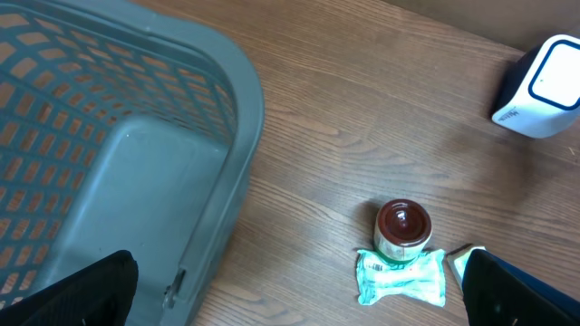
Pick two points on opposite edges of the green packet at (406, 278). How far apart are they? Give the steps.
Physical size ≈ 11.9 cm
Endpoints: (357, 278), (444, 278)
Size in the image = 444 - 357 = 87 px
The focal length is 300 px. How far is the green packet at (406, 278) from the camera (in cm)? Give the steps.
Depth = focal length × physical size / size in the image = 300 × 11.9 / 87 = 41.0 cm
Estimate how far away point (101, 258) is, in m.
0.43
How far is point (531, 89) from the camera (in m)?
0.42
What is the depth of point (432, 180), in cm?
46.2
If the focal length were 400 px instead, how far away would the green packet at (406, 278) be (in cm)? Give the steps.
Depth = focal length × physical size / size in the image = 400 × 11.9 / 87 = 54.7 cm
